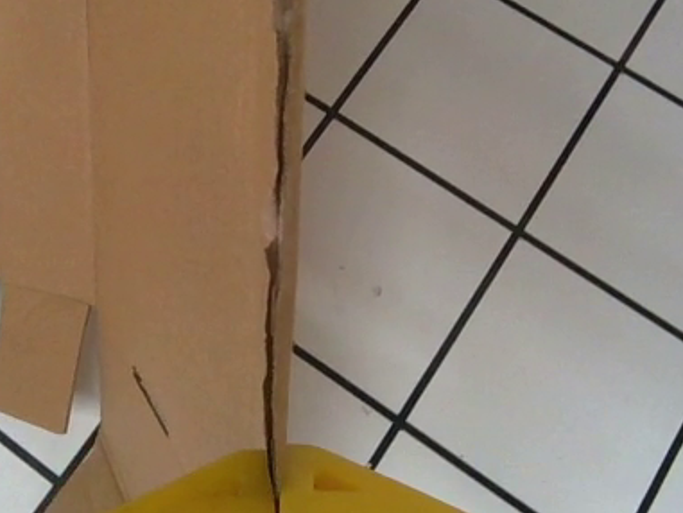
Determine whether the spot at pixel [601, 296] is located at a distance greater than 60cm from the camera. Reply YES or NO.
NO
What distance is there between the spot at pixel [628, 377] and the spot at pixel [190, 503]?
28.0cm
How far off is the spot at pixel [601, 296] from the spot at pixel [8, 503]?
26.5cm
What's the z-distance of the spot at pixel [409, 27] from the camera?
34.6cm
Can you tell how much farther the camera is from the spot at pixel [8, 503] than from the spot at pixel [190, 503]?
20.1cm
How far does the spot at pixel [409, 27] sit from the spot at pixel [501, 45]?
4.5cm
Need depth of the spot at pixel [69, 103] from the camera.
25.6cm
